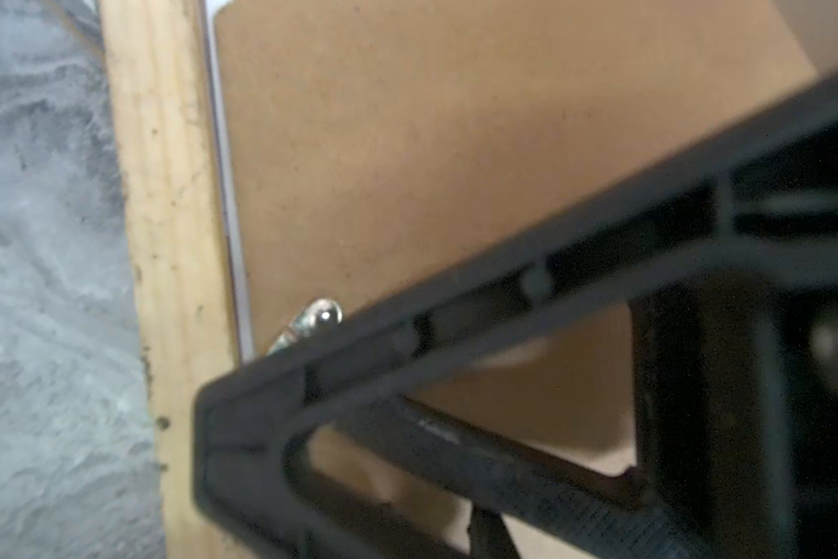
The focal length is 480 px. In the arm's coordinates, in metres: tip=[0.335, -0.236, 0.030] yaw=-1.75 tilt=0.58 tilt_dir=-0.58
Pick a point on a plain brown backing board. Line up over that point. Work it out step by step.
Plain brown backing board: at (472, 51)
Going straight down, the gripper lands at: (406, 490)
Gap right in the picture ≈ 0.017 m
Gap up in the picture ≈ 0.100 m
Picture right, in the arm's axes = (cos(yaw), sin(yaw)) = (cos(-1.75), sin(-1.75)) = (-0.178, -0.984)
Picture up, in the arm's axes = (-sin(yaw), cos(yaw)) = (0.984, -0.178)
Move = gap right · picture right + gap up · picture up = 0.017 · (-0.178, -0.984) + 0.100 · (0.984, -0.178) = (0.095, -0.035) m
New position = tip + move = (0.335, -0.236) + (0.095, -0.035) = (0.430, -0.271) m
Length of the move = √(0.095² + (-0.035)²) = 0.101 m
Lined up to begin with (within 0.02 m)? 0.101 ≥ 0.02, so no
